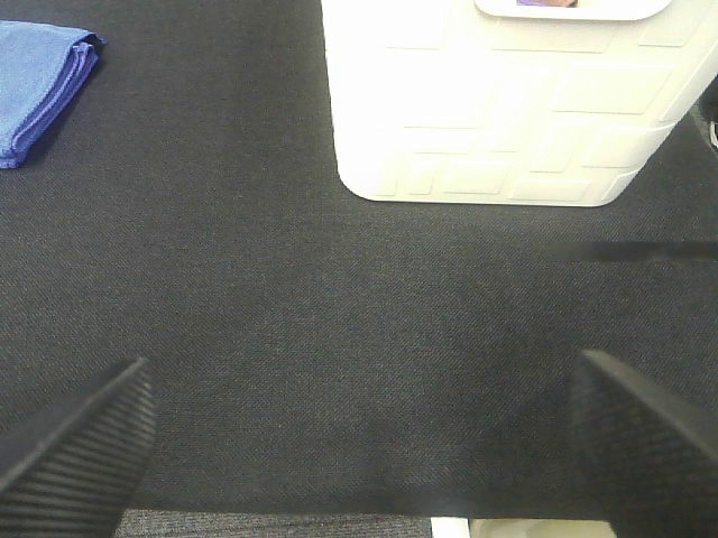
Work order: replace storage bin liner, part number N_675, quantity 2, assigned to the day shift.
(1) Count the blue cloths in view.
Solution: There is one blue cloth.
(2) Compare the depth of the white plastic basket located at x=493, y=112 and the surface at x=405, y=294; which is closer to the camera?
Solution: white plastic basket located at x=493, y=112
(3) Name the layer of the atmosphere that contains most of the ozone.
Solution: The stratosphere contains most of the ozone.
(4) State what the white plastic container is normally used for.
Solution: Holding and storing items.
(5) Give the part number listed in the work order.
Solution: The part number is N_675.
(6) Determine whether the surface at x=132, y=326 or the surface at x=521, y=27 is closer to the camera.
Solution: surface at x=521, y=27
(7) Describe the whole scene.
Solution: A white plastic basket with a brick-like pattern sits at the top of a dark, fabric-like surface. A folded blue cloth lies in the upper left corner. Two blurry ridged gripper fingers reach in from the lower corners.
